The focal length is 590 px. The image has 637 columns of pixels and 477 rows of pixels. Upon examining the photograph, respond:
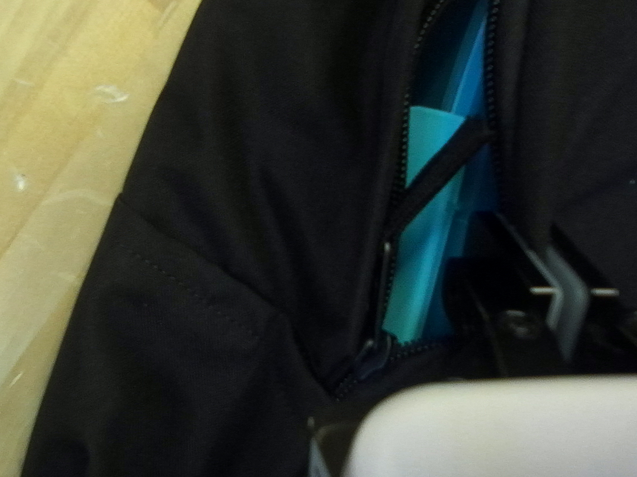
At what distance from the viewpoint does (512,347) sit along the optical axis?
116 millimetres

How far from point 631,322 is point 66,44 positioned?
18.0 centimetres

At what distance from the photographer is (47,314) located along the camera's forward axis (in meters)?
0.217

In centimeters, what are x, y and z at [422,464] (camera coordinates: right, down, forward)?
(1.4, 3.0, 7.9)

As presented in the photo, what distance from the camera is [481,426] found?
3.32 inches

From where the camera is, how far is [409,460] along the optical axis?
8.0 centimetres

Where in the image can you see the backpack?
(220,179)

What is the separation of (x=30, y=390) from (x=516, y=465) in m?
0.204

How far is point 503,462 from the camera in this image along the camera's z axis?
0.078m

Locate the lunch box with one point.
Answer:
[425, 246]

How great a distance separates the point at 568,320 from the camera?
13.6 centimetres

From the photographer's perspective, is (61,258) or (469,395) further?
(61,258)

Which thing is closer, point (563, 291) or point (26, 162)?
point (563, 291)

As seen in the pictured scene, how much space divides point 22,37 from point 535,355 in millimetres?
173

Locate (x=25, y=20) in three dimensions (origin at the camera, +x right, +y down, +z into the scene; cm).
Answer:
(-9.2, -6.9, 18.1)

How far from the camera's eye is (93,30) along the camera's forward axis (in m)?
0.195

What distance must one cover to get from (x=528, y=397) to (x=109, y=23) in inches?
6.94

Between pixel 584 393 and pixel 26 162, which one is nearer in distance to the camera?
pixel 584 393

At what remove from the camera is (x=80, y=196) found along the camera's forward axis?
210 mm

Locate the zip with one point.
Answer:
(405, 135)
